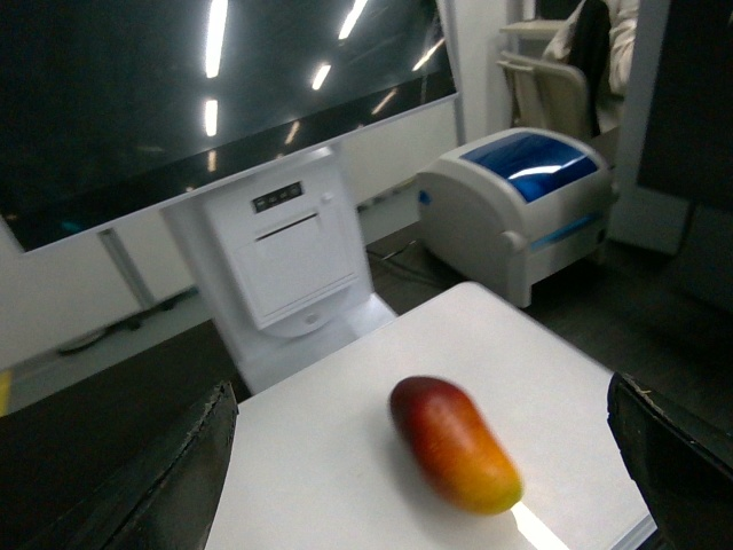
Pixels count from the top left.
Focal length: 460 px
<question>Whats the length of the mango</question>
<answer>Approximately 4.5 inches.</answer>
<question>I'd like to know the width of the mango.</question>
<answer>Approximately 2.2 inches.</answer>
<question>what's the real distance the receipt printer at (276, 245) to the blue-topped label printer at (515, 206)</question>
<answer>Approximately 11.0 inches.</answer>
